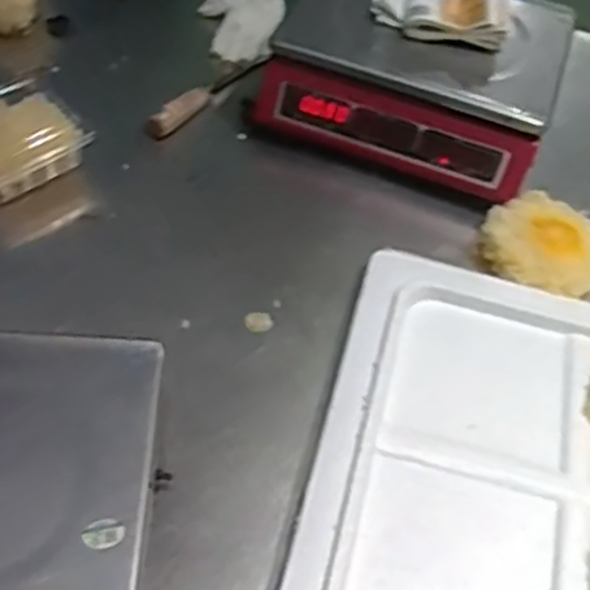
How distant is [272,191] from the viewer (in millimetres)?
805

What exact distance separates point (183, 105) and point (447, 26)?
0.296 m

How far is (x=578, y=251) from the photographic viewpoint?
2.423ft

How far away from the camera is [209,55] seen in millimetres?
932

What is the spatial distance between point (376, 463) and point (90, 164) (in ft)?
1.434

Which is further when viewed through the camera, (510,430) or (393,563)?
(510,430)

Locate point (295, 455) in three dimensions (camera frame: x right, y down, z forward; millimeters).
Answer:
(0, 130, 629)

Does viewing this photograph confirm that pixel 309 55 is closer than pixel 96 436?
No

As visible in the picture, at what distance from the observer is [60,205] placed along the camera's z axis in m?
0.783

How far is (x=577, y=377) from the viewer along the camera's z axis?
67.2 centimetres

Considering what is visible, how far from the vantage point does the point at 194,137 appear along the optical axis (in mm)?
853

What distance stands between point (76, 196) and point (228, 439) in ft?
1.037

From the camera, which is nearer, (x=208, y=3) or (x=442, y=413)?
(x=442, y=413)

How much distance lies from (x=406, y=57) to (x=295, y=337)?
1.093ft

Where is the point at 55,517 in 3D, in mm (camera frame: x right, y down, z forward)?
(-150, 139, 482)

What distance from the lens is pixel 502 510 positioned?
0.597 meters

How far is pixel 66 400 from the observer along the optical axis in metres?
0.533

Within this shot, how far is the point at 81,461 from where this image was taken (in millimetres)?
507

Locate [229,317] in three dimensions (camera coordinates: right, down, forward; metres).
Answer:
(-0.060, 0.021, 0.706)

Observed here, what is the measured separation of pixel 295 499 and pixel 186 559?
0.093 metres

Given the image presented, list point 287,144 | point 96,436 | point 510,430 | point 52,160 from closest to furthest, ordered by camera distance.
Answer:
point 96,436 → point 510,430 → point 52,160 → point 287,144

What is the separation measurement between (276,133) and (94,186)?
202 mm

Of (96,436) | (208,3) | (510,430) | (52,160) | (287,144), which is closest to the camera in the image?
(96,436)
